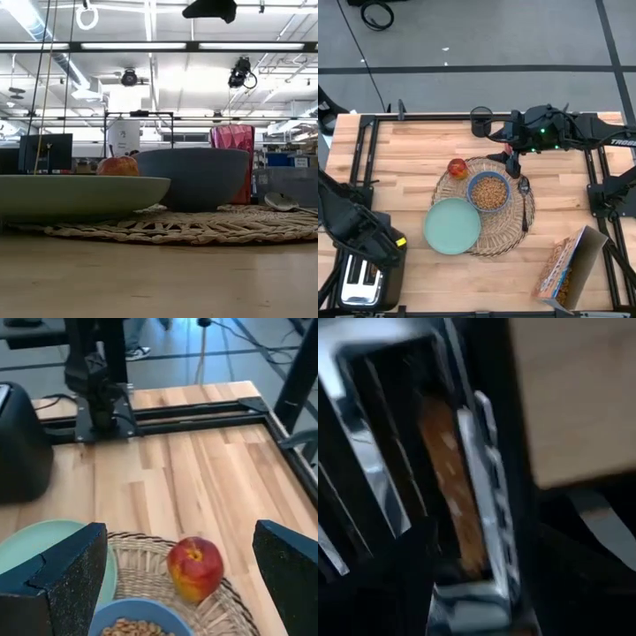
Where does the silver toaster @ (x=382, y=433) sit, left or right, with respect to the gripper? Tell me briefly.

I'm going with left.

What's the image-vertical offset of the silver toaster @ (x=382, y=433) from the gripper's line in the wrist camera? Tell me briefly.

Target offset 1.3 inches up.

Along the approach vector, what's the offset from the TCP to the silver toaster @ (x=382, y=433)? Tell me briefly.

Still 1.1 inches.

